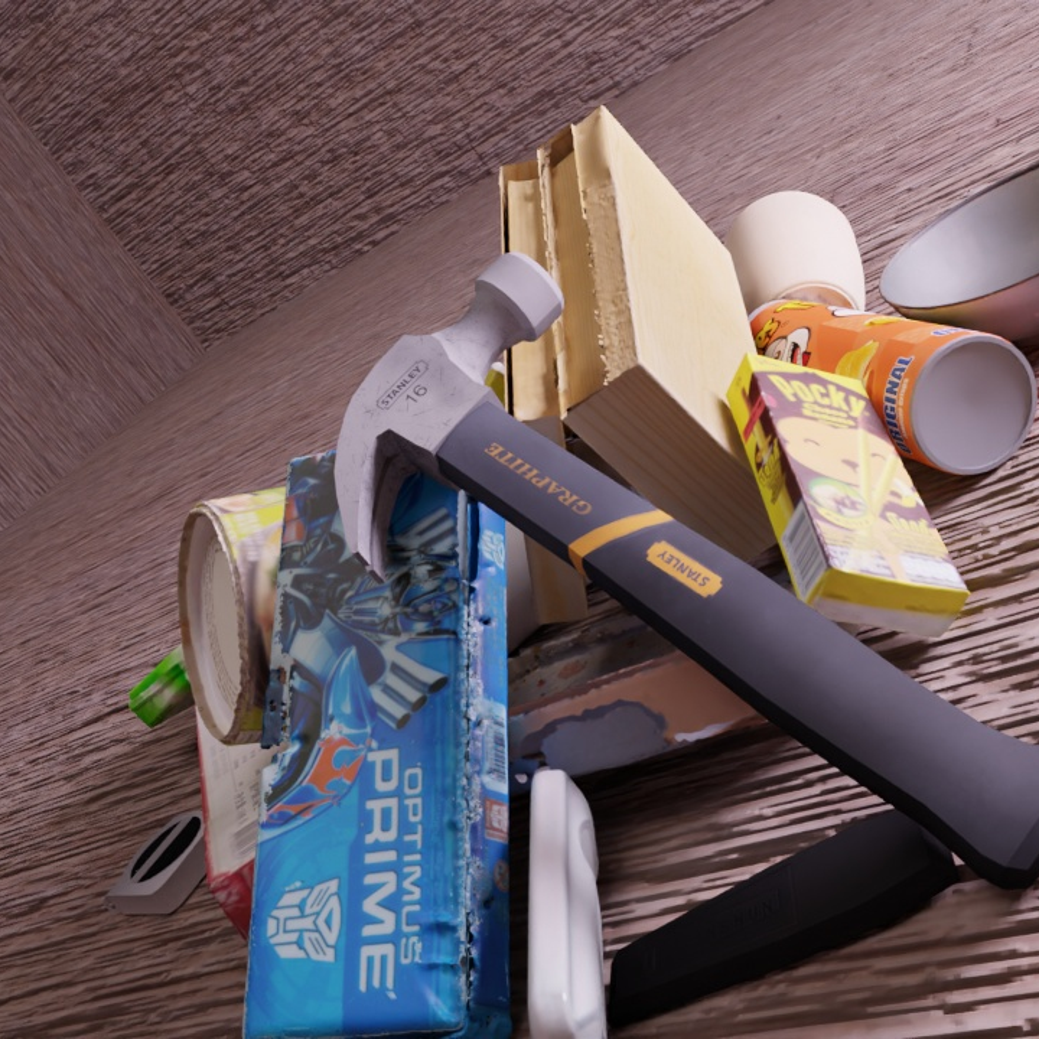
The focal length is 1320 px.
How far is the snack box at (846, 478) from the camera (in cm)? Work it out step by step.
Opposite edges: (764, 355), (903, 633)
Real span across the line of sight: about 12.8 cm
Apparent span = sqrt((903 - 764)^2 + (633 - 355)^2) = 311 px
Depth = focal length * real span / apparent span = 1320 * 12.8 / 311 = 54.3 cm
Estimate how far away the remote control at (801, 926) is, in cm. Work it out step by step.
Opposite edges: (607, 1017), (937, 840)
Real span across the line of sight: about 12.0 cm
Apparent span = sqrt((937 - 607)^2 + (1017 - 840)^2) = 374 px
Depth = focal length * real span / apparent span = 1320 * 12.0 / 374 = 42.4 cm
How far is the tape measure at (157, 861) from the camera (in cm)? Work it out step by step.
Opposite edges: (200, 812), (114, 909)
Real span across the line of sight: about 7.3 cm
Apparent span = sqrt((200 - 114)^2 + (909 - 812)^2) = 130 px
Depth = focal length * real span / apparent span = 1320 * 7.3 / 130 = 74.1 cm
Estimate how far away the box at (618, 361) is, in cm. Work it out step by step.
Opposite edges: (599, 108), (758, 559)
Real span across the line of sight: about 24.3 cm
Apparent span = sqrt((758 - 599)^2 + (559 - 108)^2) = 478 px
Depth = focal length * real span / apparent span = 1320 * 24.3 / 478 = 67.1 cm
